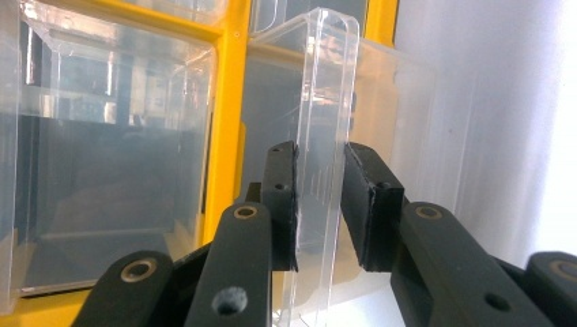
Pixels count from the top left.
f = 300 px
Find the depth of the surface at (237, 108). 144 millimetres
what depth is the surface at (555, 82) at 129 millimetres
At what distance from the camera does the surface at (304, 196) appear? 95 millimetres
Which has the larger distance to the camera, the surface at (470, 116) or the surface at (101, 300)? the surface at (470, 116)
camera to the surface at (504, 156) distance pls 144 millimetres
